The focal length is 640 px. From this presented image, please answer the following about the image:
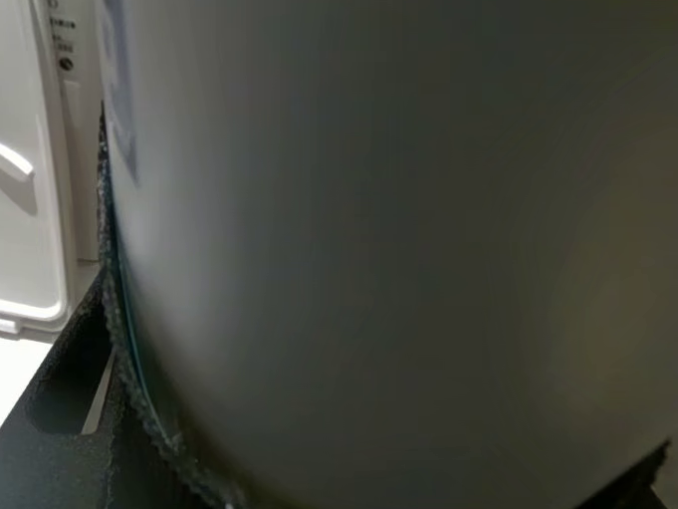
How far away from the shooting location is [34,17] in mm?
367

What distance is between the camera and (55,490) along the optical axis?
0.066m

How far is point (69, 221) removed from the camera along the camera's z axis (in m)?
0.456

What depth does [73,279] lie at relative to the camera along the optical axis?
48.6cm

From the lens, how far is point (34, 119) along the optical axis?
0.400 metres

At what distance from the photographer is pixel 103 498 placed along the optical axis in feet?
0.221

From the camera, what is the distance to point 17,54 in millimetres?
375

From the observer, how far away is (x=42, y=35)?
376 millimetres
